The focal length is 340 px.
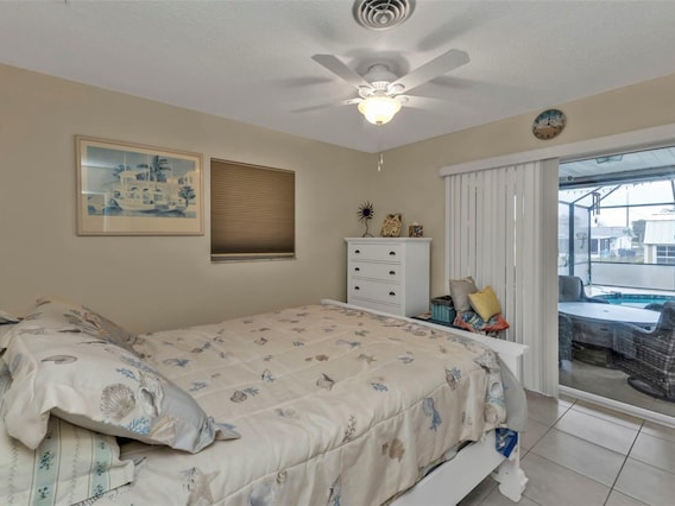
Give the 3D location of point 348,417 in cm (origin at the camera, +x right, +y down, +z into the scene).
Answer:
(4, 56, 116)

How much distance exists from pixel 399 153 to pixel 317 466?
144 inches

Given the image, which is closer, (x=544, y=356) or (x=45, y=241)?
(x=45, y=241)

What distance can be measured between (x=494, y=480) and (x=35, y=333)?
2.23 meters

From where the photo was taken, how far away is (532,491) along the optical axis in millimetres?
1799

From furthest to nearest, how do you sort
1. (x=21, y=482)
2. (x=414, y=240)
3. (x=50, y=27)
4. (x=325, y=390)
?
(x=414, y=240) → (x=50, y=27) → (x=325, y=390) → (x=21, y=482)

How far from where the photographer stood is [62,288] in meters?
2.48

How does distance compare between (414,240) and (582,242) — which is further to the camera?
(414,240)

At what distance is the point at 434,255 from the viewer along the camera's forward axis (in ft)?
12.3

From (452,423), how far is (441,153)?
9.53 ft

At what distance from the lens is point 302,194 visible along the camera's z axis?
3724mm

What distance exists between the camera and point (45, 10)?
68.3 inches

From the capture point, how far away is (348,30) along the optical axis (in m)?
1.81

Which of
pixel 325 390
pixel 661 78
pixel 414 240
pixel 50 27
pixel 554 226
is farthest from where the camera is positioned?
pixel 414 240

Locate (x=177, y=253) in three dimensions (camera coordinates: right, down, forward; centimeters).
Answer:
(-137, 0, 295)

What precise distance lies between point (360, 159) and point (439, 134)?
1027 mm

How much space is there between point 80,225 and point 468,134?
3451 millimetres

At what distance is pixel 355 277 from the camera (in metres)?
3.92

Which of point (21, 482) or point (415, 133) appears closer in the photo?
point (21, 482)

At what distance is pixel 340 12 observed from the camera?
168 centimetres

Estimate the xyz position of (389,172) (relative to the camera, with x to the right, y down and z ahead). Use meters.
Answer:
(0.65, -1.00, 4.20)

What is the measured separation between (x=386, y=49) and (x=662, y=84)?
6.59 ft

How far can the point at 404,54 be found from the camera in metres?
2.00
